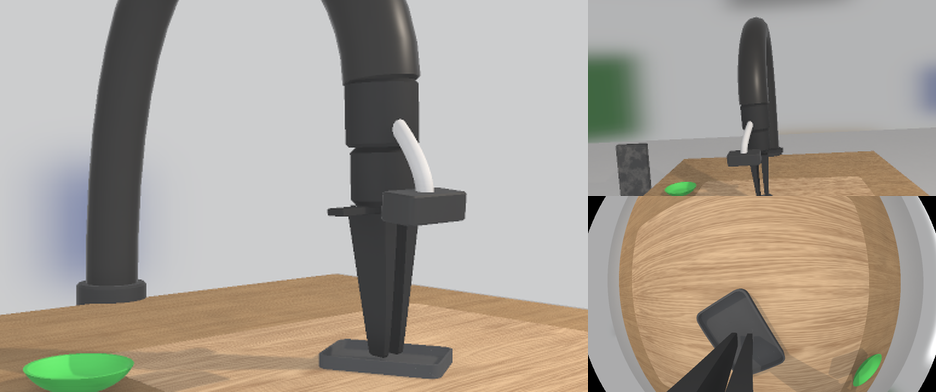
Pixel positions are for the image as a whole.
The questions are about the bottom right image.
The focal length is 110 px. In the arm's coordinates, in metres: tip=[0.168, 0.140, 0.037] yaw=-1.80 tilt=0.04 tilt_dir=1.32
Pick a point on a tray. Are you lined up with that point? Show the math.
Tray: pixel (741, 323)
Going straight down, the gripper lands at: (743, 336)
Offset right in the image ≈ -0.002 m
Offset up in the image ≈ 0.018 m
Image right, in the arm's axes = (cos(yaw), sin(yaw)) = (cos(-1.80), sin(-1.80)) = (-0.227, -0.974)
Image up, in the arm's axes = (-sin(yaw), cos(yaw)) = (0.974, -0.227)
Move = offset right * image right + offset up * image up = -0.002 * (-0.227, -0.974) + 0.018 * (0.974, -0.227) = (0.018, -0.002) m
Target = tip + move = (0.168, 0.140) + (0.018, -0.002) = (0.186, 0.138) m
Distance to move = sqrt(0.018^2 + (-0.002)^2) = 0.018 m
Lined up (within 0.02 m)? 0.018 < 0.02, so yes
